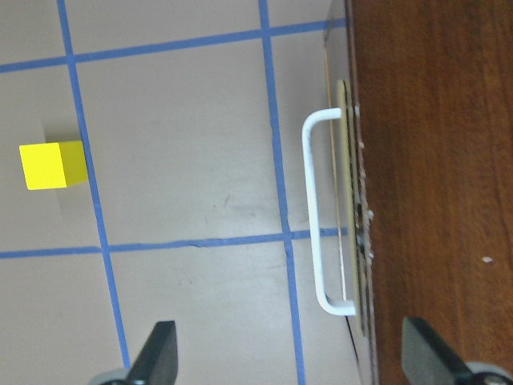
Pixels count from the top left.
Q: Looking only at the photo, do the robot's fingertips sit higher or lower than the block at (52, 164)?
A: Lower.
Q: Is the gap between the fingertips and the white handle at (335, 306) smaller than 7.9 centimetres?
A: Nope.
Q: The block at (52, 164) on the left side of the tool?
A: Yep.
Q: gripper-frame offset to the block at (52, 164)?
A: 25.2 centimetres left, 6.0 centimetres up and 27.4 centimetres forward.
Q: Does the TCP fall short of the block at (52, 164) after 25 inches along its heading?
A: Nope.
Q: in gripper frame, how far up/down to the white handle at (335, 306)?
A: 6.2 centimetres down.
